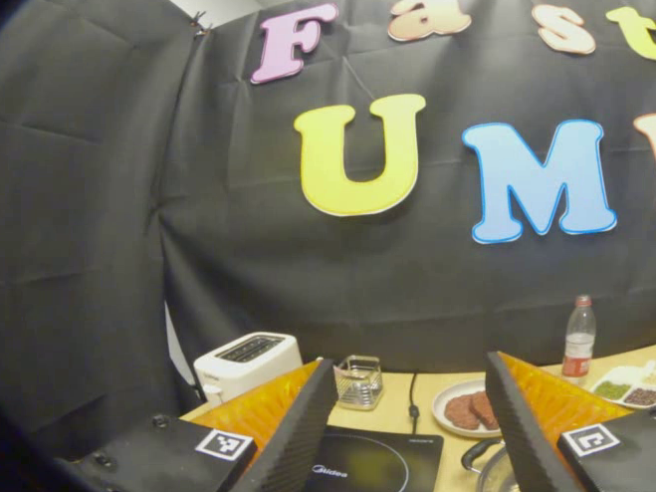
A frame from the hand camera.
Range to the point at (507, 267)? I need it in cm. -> 66
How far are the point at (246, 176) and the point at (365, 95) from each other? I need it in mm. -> 424
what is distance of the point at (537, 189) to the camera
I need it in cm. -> 62
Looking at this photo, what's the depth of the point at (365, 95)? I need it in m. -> 0.77
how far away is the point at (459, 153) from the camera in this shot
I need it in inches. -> 27
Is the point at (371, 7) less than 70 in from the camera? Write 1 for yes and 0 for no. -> 1
